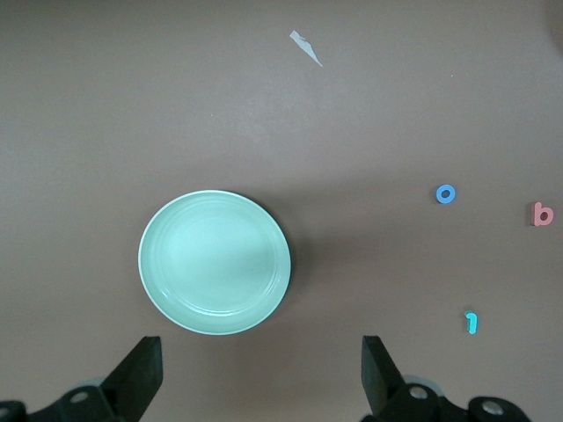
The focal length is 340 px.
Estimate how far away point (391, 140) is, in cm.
43.6
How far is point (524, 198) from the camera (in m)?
0.45
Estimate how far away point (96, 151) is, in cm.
44.2
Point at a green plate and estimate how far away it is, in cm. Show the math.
Pixel: (215, 261)
Endpoints: (160, 209), (267, 316)
Span in pixels = √((267 − 160)² + (316 − 209)²) = 151 px
Physical span ≈ 19.8 cm
Depth = focal length × physical span ÷ span in pixels = 340 × 19.8 ÷ 151 = 44.6 cm
